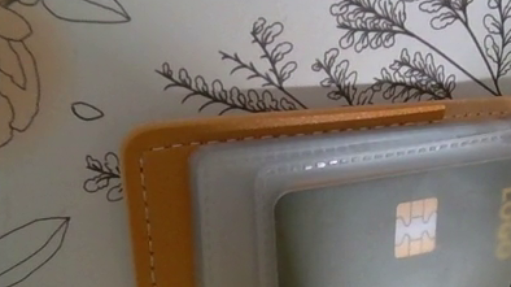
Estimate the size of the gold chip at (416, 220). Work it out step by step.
True size ≈ 1.1 cm
Edges: (416, 200), (416, 255)
Size in pixels = 255 - 200 = 55 px
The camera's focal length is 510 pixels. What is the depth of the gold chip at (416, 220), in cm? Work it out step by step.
Depth = focal length × true size / size in pixels = 510 × 1.1 / 55 = 10.2 cm
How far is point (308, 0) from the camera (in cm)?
8.4
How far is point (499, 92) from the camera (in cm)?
10.2
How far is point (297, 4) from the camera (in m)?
0.08
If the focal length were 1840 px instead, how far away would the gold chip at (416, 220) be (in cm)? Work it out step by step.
Depth = focal length × true size / size in pixels = 1840 × 1.1 / 55 = 36.8 cm
